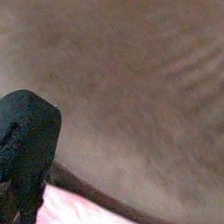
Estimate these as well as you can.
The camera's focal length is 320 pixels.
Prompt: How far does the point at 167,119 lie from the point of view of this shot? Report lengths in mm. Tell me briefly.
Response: The camera sees the point at 167,119 at a depth of 310 mm.

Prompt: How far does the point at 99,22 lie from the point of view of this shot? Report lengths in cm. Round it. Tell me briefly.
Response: Measured from the camera, the point at 99,22 is 38 cm away.

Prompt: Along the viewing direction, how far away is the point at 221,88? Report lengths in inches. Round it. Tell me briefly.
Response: Along the camera's viewing axis, the point at 221,88 is 13 in out.

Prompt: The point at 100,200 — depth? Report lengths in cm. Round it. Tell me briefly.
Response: The point at 100,200 appears at a camera distance of 31 cm.

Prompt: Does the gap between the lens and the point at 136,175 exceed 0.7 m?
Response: no

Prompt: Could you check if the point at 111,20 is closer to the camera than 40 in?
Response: yes

